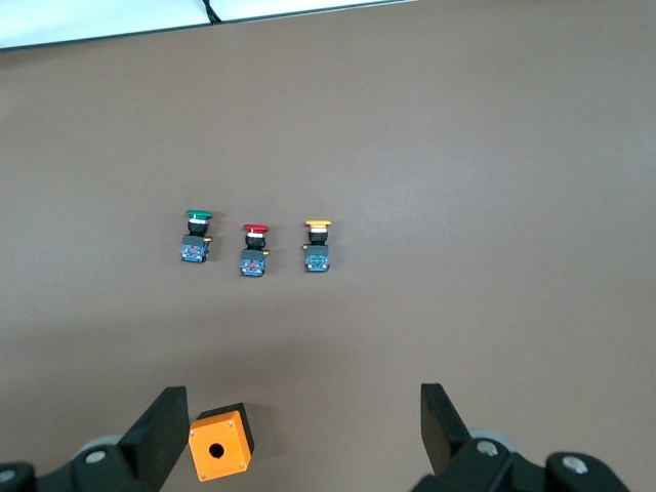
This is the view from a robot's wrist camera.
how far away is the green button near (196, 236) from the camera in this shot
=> 60.4 cm
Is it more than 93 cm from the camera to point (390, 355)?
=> no
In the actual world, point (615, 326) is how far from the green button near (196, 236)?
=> 66.7 cm
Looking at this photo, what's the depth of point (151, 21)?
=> 61.4 cm
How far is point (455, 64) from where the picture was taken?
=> 61.4 cm
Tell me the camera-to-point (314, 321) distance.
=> 62.4 cm
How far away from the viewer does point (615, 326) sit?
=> 61.7 cm
